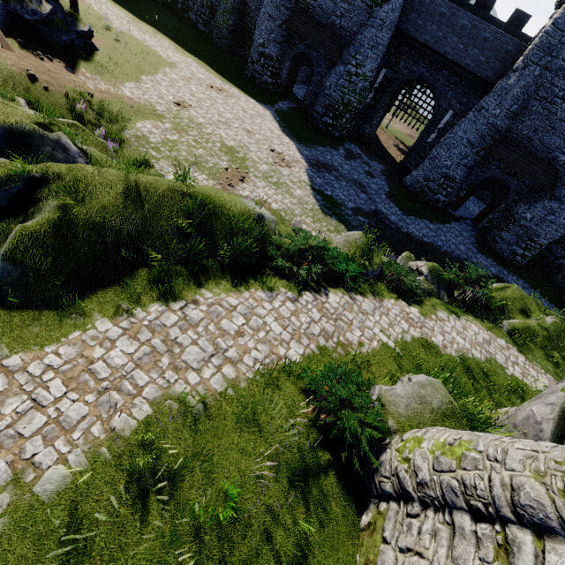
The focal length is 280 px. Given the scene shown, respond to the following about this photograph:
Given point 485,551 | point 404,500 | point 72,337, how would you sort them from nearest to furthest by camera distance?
point 485,551
point 404,500
point 72,337

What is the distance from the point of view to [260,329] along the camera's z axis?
7160 millimetres

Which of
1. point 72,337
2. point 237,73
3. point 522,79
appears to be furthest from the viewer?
point 237,73

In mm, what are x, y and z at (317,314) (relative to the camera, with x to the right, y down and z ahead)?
(1054, 974, 8539)

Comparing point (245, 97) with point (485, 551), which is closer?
point (485, 551)

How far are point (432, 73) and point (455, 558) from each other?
31.1 meters

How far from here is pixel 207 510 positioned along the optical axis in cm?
462

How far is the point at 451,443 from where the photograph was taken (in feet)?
16.4

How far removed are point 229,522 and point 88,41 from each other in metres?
26.1

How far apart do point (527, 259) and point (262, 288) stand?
26.2 meters

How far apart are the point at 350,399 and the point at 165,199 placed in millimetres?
6787

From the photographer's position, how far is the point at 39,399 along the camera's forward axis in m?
4.81

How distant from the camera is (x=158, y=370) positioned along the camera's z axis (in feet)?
18.6

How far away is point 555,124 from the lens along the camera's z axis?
19.4 metres

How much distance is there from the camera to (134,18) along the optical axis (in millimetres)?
26312

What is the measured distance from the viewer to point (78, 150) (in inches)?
358

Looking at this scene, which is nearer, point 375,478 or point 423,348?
point 375,478

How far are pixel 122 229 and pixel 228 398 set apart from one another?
15.3 feet

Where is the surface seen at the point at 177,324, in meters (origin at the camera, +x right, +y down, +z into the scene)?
(-2.38, 0.95, 6.38)

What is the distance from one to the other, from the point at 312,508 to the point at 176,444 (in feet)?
8.97

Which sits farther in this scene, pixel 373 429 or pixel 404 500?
pixel 373 429

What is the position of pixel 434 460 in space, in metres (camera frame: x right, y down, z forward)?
(2.64, 3.09, 4.91)

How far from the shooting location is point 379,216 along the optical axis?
20000mm
